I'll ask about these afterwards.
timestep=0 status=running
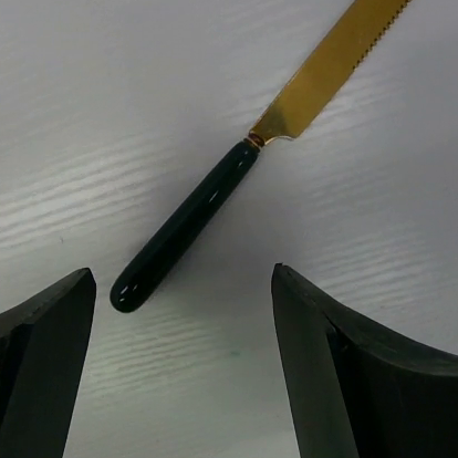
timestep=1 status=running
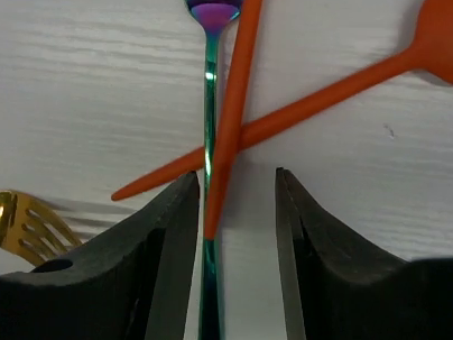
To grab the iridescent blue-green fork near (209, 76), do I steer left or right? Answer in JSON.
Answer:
{"value": "left"}
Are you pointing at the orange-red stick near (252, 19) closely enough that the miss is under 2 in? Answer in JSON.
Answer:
{"value": true}
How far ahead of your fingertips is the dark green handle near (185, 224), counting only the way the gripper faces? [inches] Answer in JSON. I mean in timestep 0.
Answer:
{"value_in": 1.0}
